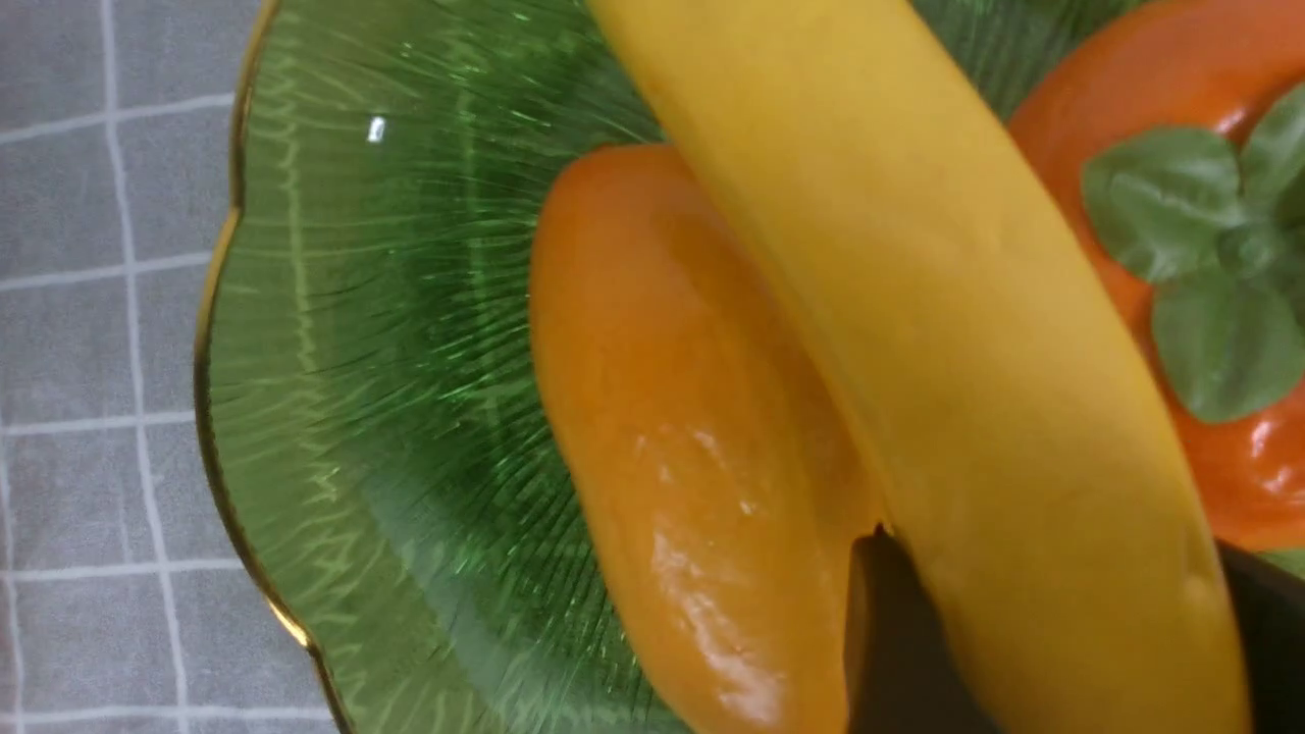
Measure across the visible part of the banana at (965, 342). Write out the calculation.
Real span ≈ 2.8 cm
Edges: (841, 411), (1093, 272)
Apparent span = √((1093 − 841)² + (411 − 272)²) = 288 px
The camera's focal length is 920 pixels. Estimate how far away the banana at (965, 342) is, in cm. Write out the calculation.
Distance = focal length × real span / apparent span = 920 × 2.8 / 288 = 8.9 cm
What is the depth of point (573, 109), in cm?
21.6
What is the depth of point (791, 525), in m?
0.142
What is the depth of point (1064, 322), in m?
0.085
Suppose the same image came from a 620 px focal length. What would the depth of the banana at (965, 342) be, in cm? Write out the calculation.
Distance = focal length × real span / apparent span = 620 × 2.8 / 288 = 6.0 cm
